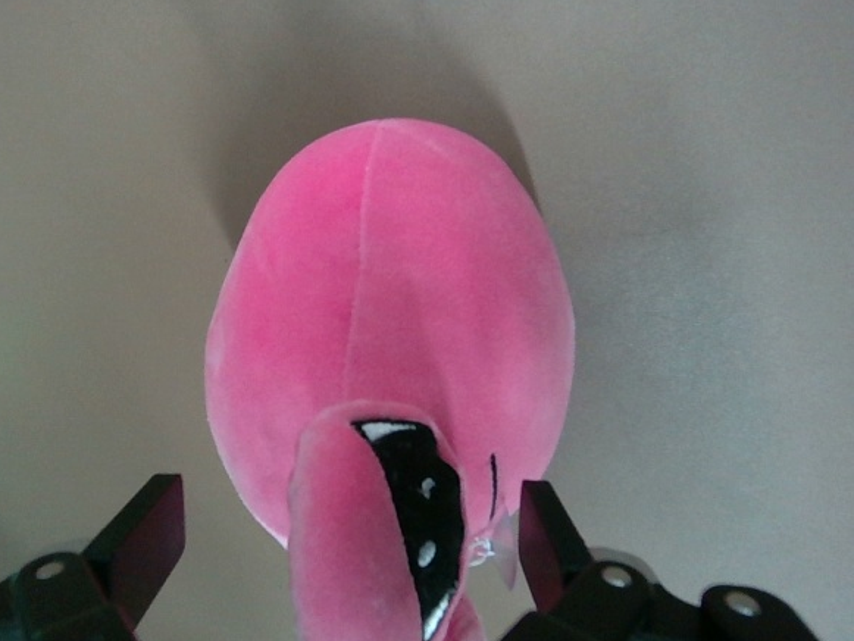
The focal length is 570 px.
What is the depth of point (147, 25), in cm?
24.6
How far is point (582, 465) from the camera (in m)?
0.307
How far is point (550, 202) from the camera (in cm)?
24.0
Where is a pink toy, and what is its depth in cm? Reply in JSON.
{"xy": [391, 332], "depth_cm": 14.8}
